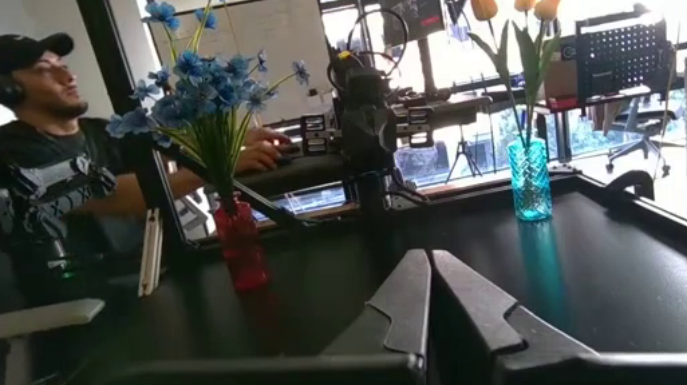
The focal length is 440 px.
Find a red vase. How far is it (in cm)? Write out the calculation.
Location: (240, 243)
Opposite edges: (221, 247), (259, 237)
Apparent size = sqrt((259 - 221)**2 + (247 - 237)**2) = 39 px
Real size ~ 5.1 cm
Depth = focal length * real size / apparent size = 440 * 5.1 / 39 = 57.5 cm
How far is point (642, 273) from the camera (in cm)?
46.3
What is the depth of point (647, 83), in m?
2.346
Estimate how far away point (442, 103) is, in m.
1.205
